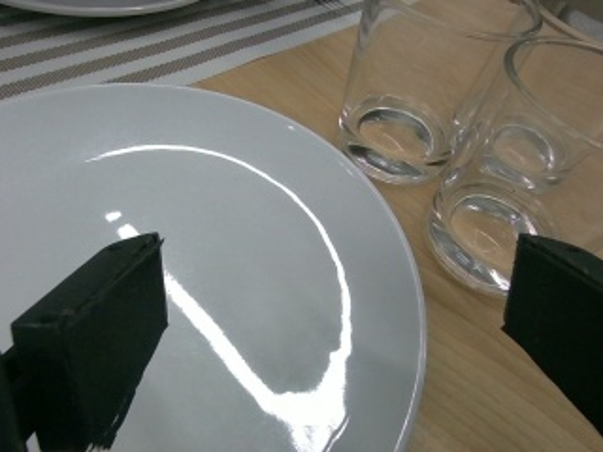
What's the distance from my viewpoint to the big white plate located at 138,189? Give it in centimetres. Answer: approximately 18.0 centimetres
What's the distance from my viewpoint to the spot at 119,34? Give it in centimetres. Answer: approximately 26.1 centimetres
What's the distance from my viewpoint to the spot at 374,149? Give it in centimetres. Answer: approximately 20.6 centimetres
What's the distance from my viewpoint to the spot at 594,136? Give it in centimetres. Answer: approximately 17.9 centimetres
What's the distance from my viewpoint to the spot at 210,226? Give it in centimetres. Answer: approximately 17.5 centimetres
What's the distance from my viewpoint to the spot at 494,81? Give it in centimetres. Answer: approximately 14.2 centimetres
